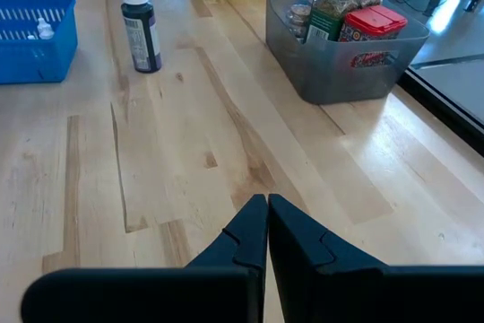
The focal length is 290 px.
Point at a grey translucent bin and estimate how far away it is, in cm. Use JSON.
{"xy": [329, 82], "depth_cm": 32.3}
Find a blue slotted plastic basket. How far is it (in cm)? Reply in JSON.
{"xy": [4, 58], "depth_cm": 30.4}
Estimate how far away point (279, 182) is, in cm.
26.7
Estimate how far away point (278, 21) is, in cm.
37.7
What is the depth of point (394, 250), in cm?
22.9
